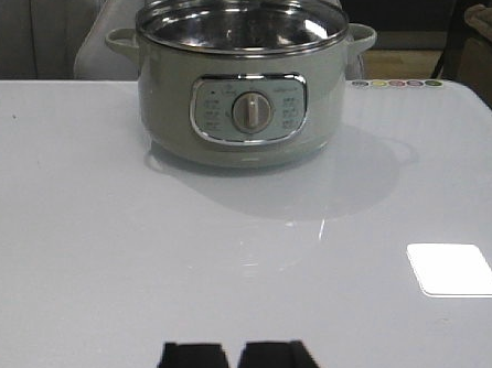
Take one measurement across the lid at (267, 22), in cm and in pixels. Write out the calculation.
Physical span ≈ 23.3 cm
Edges: (137, 27), (347, 20)
Apparent span = sqrt((347 - 137)^2 + (27 - 20)^2) = 210 px
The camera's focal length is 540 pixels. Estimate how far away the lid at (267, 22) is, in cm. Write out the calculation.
Distance from the camera = focal length * physical span / apparent span = 540 * 23.3 / 210 = 59.9 cm
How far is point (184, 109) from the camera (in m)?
0.566
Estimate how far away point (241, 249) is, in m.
0.502
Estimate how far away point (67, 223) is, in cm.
54.1
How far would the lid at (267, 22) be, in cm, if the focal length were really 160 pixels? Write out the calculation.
Distance from the camera = focal length * physical span / apparent span = 160 * 23.3 / 210 = 17.8 cm
